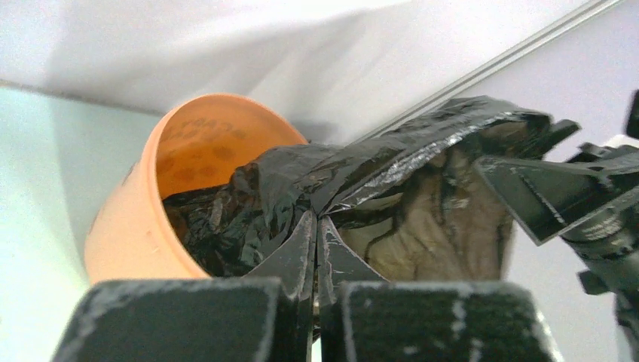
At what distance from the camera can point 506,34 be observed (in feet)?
2.39

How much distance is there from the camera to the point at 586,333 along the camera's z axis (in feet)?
2.31

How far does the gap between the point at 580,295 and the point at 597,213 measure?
0.62 meters

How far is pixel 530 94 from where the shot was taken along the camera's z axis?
78.3 centimetres

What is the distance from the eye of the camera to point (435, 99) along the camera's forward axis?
0.91 m

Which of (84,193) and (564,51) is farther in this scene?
(564,51)

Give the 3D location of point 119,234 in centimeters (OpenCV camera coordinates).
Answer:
(-19.7, 5.1, 31.3)

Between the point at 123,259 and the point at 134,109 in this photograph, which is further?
the point at 134,109

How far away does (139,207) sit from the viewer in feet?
0.89

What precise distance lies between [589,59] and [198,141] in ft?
2.77

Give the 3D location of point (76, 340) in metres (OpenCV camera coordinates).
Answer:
(-0.023, 0.015, 0.030)

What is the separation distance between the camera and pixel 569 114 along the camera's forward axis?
0.74m

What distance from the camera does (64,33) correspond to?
37.7cm

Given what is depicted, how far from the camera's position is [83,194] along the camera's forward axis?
1.418 ft

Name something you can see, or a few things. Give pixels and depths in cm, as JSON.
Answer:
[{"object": "bin", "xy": [139, 219], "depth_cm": 27.5}]

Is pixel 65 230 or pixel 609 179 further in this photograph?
pixel 65 230

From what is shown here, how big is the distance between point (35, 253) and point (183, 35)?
324 mm
